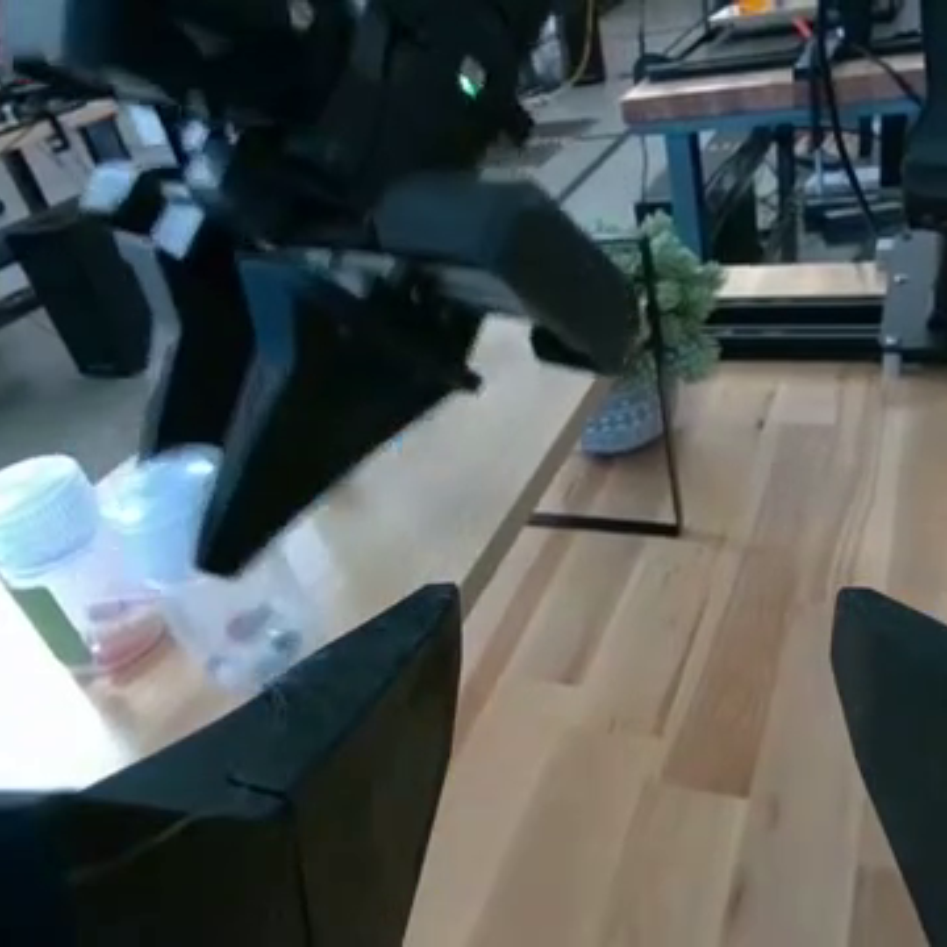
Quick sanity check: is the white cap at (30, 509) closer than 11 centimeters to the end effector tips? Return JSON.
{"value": false}
